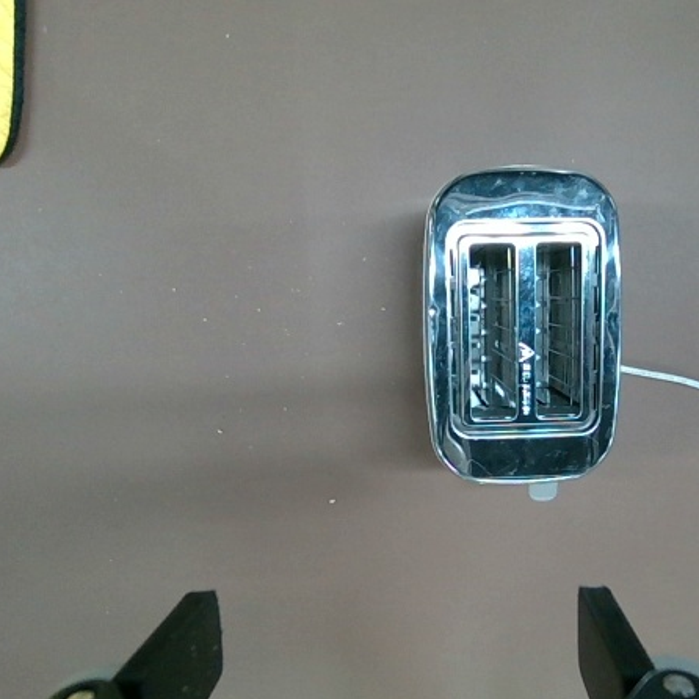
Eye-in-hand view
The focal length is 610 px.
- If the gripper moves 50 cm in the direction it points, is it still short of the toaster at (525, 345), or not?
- no
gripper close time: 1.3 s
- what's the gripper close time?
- 1.3 s
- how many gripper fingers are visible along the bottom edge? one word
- Two
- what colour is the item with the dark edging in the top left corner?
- yellow
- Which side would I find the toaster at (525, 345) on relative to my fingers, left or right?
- right
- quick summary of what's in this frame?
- A shiny two-slot toaster with a pale cord sits on a grey-brown surface, with part of a dark-edged yellow item at the top left and two black gripper fingers at the bottom.
